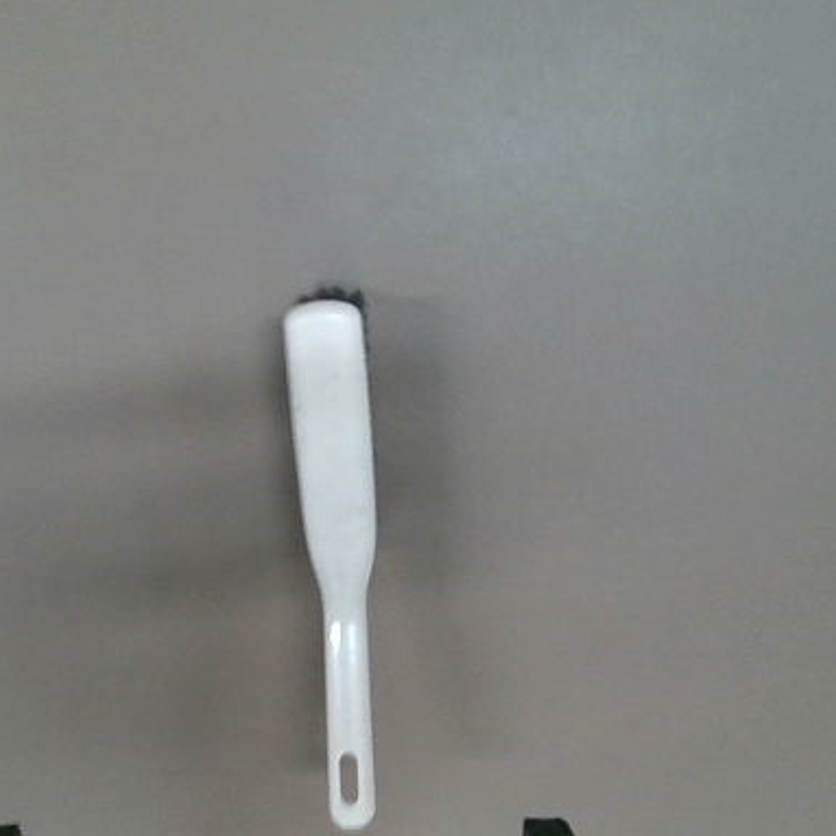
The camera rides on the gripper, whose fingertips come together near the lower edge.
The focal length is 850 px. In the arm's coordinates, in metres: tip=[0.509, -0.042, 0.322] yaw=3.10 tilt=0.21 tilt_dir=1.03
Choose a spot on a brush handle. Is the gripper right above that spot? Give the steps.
Brush handle: at (348, 623)
Spot straight below the gripper: (360, 474)
Gap right in the image ~ -0.007 m
Gap up in the image ~ -0.084 m
Image right, in the arm's axes = (cos(yaw), sin(yaw)) = (cos(3.10), sin(3.10)) = (-0.999, 0.042)
Image up, in the arm's axes = (-sin(yaw), cos(yaw)) = (-0.042, -0.999)
Move = gap right * image right + gap up * image up = -0.007 * (-0.999, 0.042) + (-0.084) * (-0.042, -0.999) = (0.011, 0.084) m
Target = tip + move = (0.509, -0.042) + (0.011, 0.084) = (0.520, 0.042) m
Length of the move = sqrt(0.011**2 + 0.084**2) = 0.085 m
Lined up (within 0.02 m)? 0.085 >= 0.02, so no
